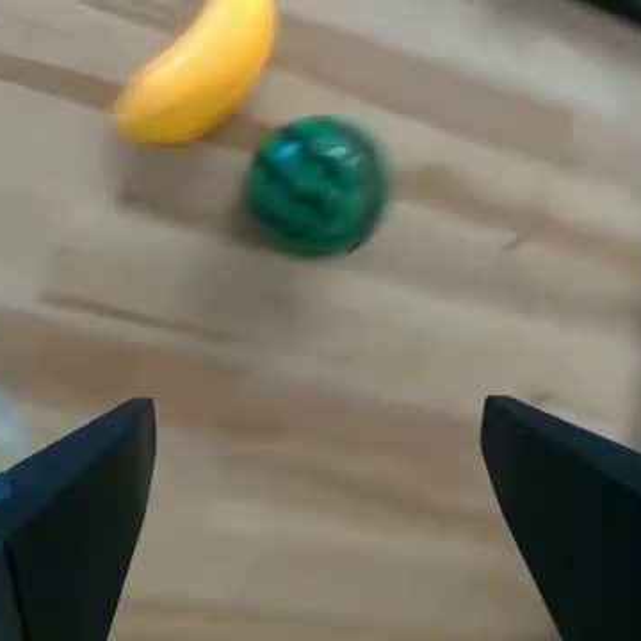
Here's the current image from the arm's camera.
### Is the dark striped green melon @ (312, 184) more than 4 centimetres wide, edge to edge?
Yes.

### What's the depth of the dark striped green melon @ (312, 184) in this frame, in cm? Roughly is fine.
Approx. 24 centimetres.

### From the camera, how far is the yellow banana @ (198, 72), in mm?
Approx. 243 millimetres.

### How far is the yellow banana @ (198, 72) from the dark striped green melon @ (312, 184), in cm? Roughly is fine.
Approx. 7 centimetres.

